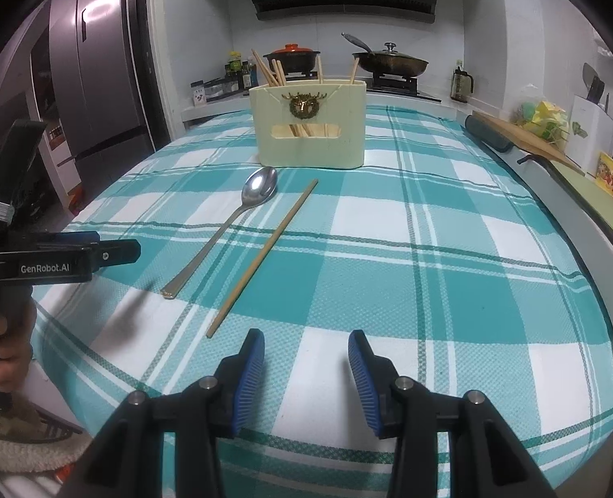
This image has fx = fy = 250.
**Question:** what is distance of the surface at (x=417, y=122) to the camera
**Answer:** 59 cm or so.

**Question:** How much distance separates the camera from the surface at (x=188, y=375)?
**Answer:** 13 cm.

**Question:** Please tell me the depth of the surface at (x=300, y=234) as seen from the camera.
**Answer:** It's roughly 23 cm from the lens.

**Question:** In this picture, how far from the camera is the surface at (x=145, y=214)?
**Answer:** Roughly 30 cm.

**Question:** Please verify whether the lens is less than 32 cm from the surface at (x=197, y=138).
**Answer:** no

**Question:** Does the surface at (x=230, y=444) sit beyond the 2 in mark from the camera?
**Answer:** yes

